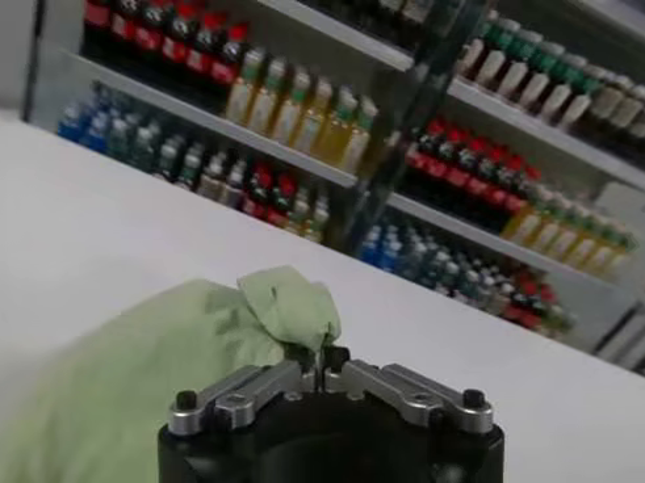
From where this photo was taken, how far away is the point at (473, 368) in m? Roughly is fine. 0.5 m
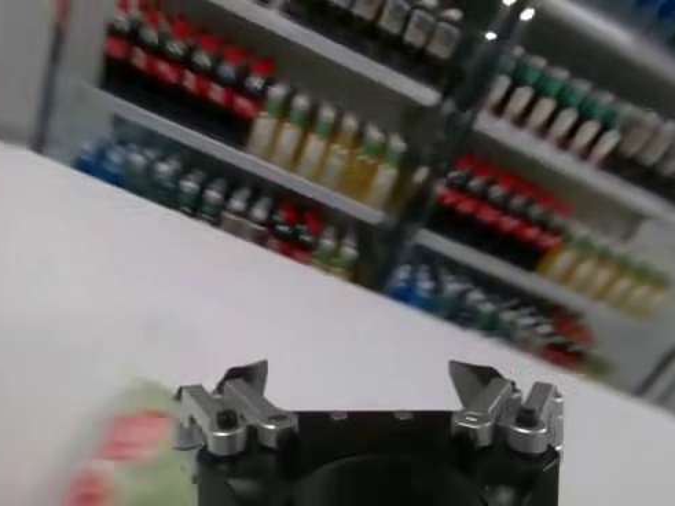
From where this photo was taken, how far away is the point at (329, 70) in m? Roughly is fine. 1.4 m
